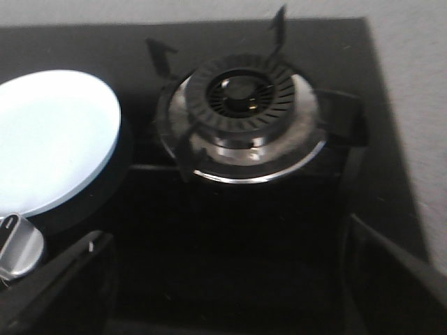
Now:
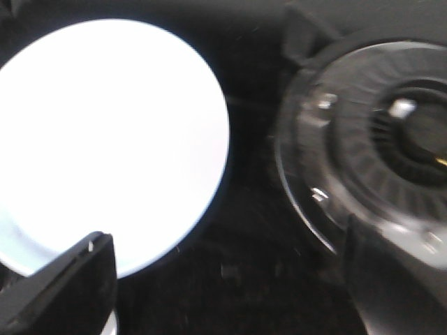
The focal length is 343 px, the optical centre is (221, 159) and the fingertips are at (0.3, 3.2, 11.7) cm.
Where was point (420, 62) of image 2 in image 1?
[222, 64]
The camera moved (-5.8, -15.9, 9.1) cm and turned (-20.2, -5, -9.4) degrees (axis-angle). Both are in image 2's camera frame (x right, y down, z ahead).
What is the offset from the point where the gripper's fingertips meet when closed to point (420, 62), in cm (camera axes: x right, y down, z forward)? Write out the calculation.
Same point in image 1: (222, 64)
Lens distortion: small
Corrected for the turn = (222, 64) rotated by (20.2, 5, 9.4) degrees = (285, -83)
Parallax in y = -83 - 62 = -145 px
Pixels from centre = -83 - 159 = -242 px
Depth = (focal length * move down - pixels from centre * move ahead) / parallax = (343 * (-15.9) - (-242) * 9.1) / (-145) = (-5453.7 - (-2202.2)) / (-145) = -3251.5 / (-145) = 22.4 cm
Right of the camera = (x - centre x) * depth / focal length = (420 - 221) * 22.4 / 343 = 13.0 cm
Down from the camera = (y - centre y) * depth / focal length = (62 - 159) * 22.4 / 343 = -6.3 cm
From the fingertips = (right, down, depth) - fingertips = (13.0, -6.3, 22.4) - (0.3, 3.2, 11.7) = (12.7, -9.5, 10.7) cm
Would the fingertips close on that exact spot? no
